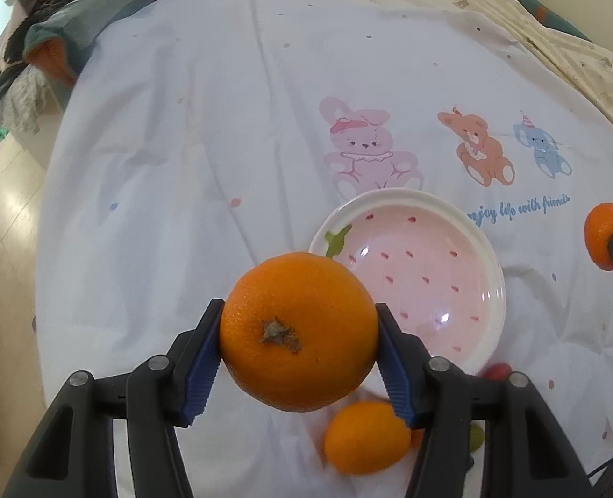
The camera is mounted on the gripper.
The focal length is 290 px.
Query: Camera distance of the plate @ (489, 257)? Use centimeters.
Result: Roughly 25.1 centimeters
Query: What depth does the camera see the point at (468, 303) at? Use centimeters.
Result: Roughly 25.0 centimeters
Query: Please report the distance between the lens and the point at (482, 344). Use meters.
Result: Roughly 0.216 meters
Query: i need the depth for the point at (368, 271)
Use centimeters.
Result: Roughly 26.4 centimeters
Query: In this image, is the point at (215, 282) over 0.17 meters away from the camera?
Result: Yes
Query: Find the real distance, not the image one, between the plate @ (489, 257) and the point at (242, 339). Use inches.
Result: Roughly 10.4 inches
